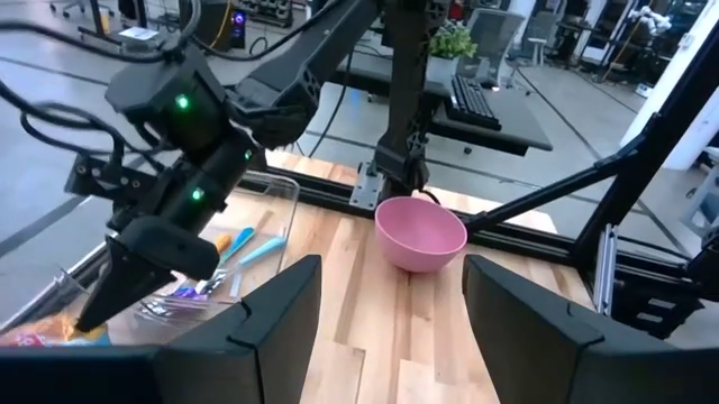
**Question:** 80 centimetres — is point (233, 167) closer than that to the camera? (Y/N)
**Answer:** Y

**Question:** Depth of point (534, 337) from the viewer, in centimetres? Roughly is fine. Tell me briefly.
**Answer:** Somewhere near 7 centimetres.

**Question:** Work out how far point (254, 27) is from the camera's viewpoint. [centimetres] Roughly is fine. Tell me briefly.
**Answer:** The depth is 495 centimetres.

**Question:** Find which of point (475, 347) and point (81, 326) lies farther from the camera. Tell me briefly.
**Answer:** Point (475, 347), I'd say.

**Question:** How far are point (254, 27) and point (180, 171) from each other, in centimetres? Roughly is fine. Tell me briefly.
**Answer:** I get 539 centimetres.

